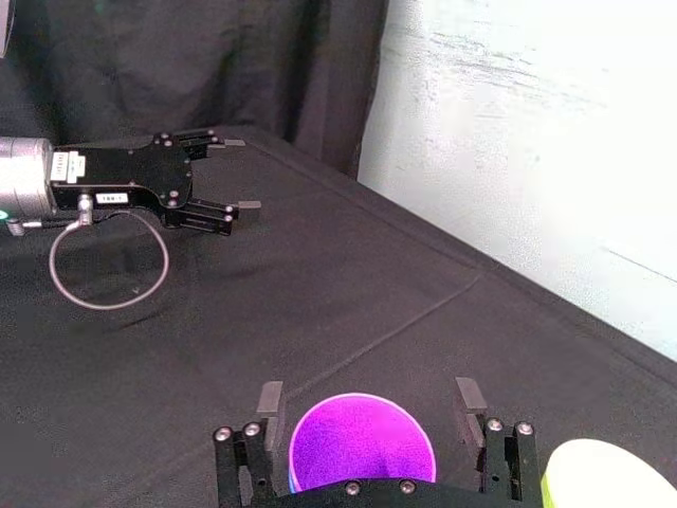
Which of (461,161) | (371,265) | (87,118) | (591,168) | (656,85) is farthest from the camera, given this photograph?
(461,161)

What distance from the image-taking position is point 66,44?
0.628m

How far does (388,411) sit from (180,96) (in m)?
0.698

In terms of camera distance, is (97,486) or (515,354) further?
(515,354)

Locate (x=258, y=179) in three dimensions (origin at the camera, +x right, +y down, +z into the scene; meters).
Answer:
(-0.123, -0.120, 0.613)

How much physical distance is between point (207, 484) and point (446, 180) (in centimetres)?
71.5

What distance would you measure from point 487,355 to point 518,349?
3.3 centimetres

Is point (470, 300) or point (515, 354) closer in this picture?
point (515, 354)

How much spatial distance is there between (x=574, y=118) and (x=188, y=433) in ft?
2.145

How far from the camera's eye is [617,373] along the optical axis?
1.183 ft

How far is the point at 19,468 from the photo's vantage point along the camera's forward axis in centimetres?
25.1

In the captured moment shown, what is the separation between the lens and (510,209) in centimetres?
74.2

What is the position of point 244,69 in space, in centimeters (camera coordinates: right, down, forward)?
(-17.2, -33.7, 72.9)

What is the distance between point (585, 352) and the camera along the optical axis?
14.88 inches

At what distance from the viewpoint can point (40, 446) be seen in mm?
263

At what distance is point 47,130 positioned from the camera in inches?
26.28

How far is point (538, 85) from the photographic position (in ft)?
2.118

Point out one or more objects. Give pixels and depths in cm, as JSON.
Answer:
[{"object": "yellow-green cup", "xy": [608, 476], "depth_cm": 20.1}, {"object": "purple cup", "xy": [361, 439], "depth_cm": 21.6}]
